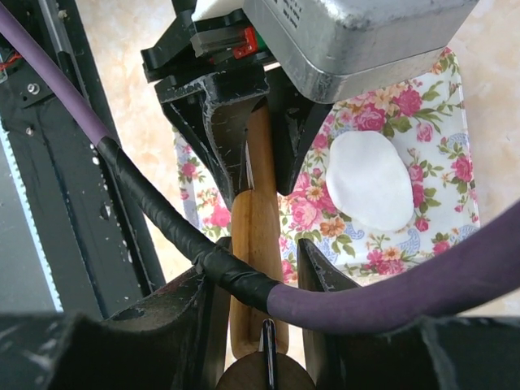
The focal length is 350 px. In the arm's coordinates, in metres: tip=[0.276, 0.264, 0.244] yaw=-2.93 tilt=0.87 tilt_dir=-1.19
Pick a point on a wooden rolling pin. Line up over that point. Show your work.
Wooden rolling pin: pixel (255, 227)
Spot straight below the gripper: (312, 214)
Error right in the image: about -0.010 m
Error up in the image: about 0.006 m (as if seen from straight overhead; perspective puts the point's pixel below the landing spot)
Image right, in the arm's axes = (cos(yaw), sin(yaw)) = (cos(-2.93), sin(-2.93)) = (-0.978, -0.210)
Image up, in the arm's axes = (-sin(yaw), cos(yaw)) = (0.210, -0.978)
Move = error right * image right + error up * image up = -0.010 * (-0.978, -0.210) + 0.006 * (0.210, -0.978) = (0.011, -0.004) m
Goal = tip + move = (0.276, 0.264) + (0.011, -0.004) = (0.287, 0.260) m
Length of the move = sqrt(0.011^2 + (-0.004)^2) = 0.012 m
Lined up before the move (within 0.02 m)? 0.012 < 0.02, so yes
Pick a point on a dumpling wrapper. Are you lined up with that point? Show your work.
Dumpling wrapper: pixel (368, 176)
Spot straight below the gripper: (312, 214)
Error right in the image: about 0.056 m
Error up in the image: about 0.039 m
Image right, in the arm's axes = (cos(yaw), sin(yaw)) = (cos(-2.93), sin(-2.93)) = (-0.978, -0.210)
Image up, in the arm's axes = (-sin(yaw), cos(yaw)) = (0.210, -0.978)
Move = error right * image right + error up * image up = 0.056 * (-0.978, -0.210) + 0.039 * (0.210, -0.978) = (-0.047, -0.050) m
Goal = tip + move = (0.276, 0.264) + (-0.047, -0.050) = (0.229, 0.214) m
Length of the move = sqrt((-0.047)^2 + (-0.050)^2) = 0.069 m
Lined up (within 0.02 m)? 0.069 >= 0.02, so no
